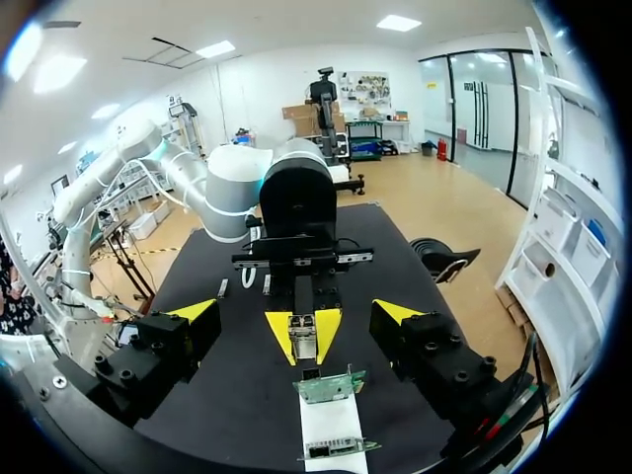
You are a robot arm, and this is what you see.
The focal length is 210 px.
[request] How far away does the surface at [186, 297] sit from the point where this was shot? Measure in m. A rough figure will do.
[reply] Approx. 0.4 metres.
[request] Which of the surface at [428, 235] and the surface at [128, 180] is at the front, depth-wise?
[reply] The surface at [428, 235].
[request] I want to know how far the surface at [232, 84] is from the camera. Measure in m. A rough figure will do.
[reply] Approx. 2.8 metres.
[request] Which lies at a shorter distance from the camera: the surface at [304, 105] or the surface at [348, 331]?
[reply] The surface at [348, 331].
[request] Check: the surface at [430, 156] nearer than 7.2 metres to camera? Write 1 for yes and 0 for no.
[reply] 1
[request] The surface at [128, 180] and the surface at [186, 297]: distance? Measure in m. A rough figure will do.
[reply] Approx. 5.2 metres.
